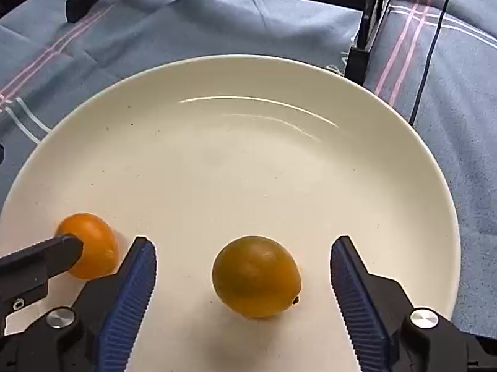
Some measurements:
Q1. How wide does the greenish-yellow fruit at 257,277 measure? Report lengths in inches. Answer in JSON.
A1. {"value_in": 1.5}

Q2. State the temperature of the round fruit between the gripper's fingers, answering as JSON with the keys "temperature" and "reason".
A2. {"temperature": null, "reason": "The photo can't show how warm or cold the fruit is."}

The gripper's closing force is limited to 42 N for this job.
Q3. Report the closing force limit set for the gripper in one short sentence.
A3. The closing force limit is 42 N.

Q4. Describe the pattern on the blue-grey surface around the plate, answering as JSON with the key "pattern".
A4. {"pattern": "pink and white stripes"}

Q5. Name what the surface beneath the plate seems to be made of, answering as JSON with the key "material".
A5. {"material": "fabric"}

